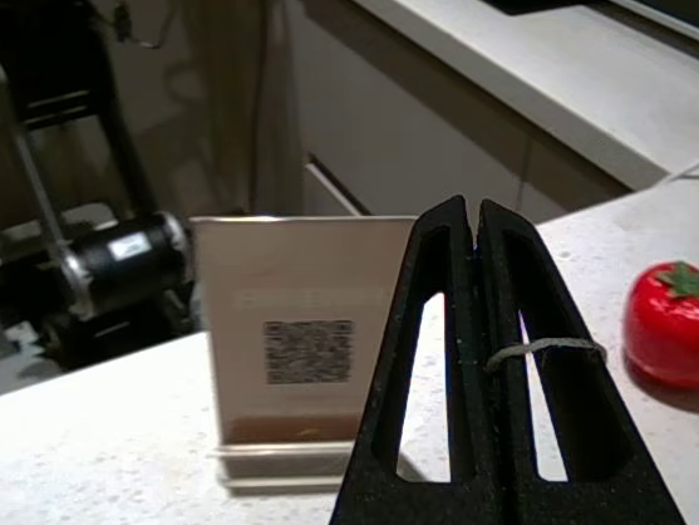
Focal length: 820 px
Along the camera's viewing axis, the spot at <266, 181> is 1.73 metres out.
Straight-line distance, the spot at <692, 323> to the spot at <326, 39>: 0.92 metres.
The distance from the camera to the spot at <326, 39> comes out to 1.28 metres.
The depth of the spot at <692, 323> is 0.47 metres.
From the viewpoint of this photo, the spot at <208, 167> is 1.89 metres away.
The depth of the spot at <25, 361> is 1.35 metres.
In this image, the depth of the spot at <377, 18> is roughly 1.12 metres.
